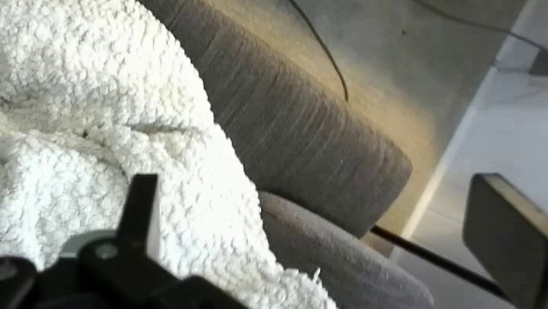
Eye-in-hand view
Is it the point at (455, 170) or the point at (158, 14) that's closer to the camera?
the point at (158, 14)
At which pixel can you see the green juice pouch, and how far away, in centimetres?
I can't find the green juice pouch in this picture.
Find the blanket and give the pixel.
(54, 58)
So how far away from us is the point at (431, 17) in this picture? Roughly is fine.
145 cm
